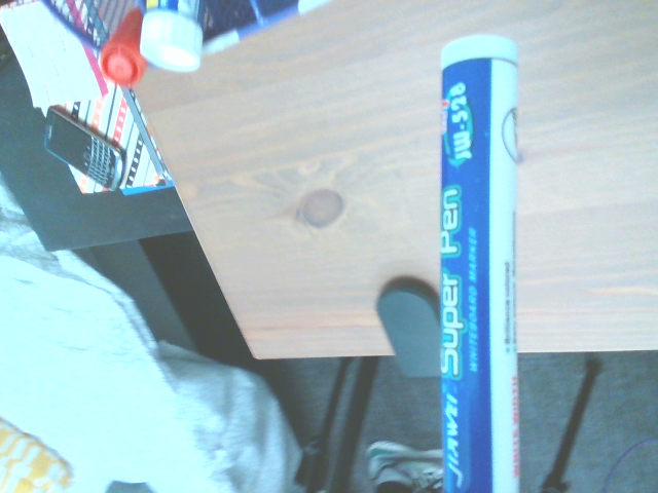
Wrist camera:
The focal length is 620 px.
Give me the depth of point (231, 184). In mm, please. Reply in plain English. Along the camera's viewing axis, point (231, 184) is 377 mm out.
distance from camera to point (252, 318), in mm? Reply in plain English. Point (252, 318) lies at roughly 427 mm from the camera.
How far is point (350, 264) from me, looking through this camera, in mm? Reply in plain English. Point (350, 264) appears at a camera distance of 378 mm.
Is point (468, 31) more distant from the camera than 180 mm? yes
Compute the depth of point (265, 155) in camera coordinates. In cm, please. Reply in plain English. Point (265, 155) has a depth from the camera of 36.0 cm.
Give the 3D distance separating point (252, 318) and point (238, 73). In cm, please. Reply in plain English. Going straight from point (252, 318) to point (238, 73) covers 16.9 cm.
